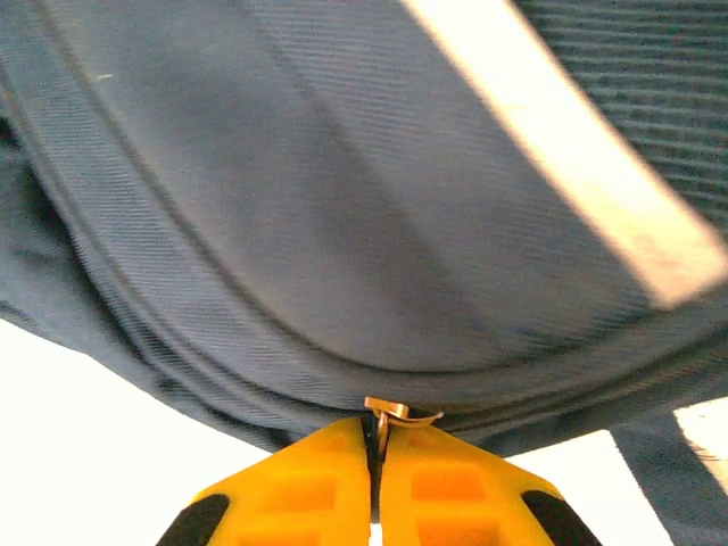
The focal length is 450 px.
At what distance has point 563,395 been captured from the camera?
0.259 feet

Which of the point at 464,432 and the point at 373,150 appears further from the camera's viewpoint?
the point at 464,432

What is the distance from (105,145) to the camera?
8.8 centimetres

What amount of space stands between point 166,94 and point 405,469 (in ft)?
0.246

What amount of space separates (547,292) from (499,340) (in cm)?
1.1

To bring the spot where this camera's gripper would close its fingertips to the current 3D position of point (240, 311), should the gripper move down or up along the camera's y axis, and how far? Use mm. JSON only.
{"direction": "up", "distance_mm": 28}

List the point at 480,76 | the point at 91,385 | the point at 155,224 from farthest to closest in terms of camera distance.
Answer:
the point at 91,385 → the point at 155,224 → the point at 480,76

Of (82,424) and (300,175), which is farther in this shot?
(82,424)

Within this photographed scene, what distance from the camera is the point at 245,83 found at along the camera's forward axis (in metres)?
0.073

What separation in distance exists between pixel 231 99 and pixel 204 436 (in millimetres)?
152

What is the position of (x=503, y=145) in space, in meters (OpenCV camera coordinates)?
(0.019, -0.018, 0.063)

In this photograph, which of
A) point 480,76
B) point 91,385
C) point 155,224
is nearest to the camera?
point 480,76

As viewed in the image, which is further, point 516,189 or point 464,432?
point 464,432

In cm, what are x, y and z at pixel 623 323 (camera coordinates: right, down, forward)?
(3.8, 0.8, 6.5)

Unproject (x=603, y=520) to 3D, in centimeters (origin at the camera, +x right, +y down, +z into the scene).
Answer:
(8.7, 9.1, 16.1)

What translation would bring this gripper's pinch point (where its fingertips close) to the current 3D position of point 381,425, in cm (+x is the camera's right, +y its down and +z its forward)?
(0.1, -0.7, -1.1)

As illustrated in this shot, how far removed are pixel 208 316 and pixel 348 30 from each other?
5.9cm

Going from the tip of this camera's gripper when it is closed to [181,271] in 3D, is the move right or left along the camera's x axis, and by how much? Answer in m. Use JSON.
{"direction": "left", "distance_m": 0.038}

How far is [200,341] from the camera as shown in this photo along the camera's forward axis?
0.311ft

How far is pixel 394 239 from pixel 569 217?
0.026 m

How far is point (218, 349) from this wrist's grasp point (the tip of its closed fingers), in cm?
3.8

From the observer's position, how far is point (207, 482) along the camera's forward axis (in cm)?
18.5

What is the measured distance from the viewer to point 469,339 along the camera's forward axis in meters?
0.073

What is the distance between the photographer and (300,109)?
71 mm

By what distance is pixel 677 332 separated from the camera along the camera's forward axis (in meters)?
0.064

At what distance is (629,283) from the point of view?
0.063 m

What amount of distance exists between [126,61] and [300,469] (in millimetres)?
77
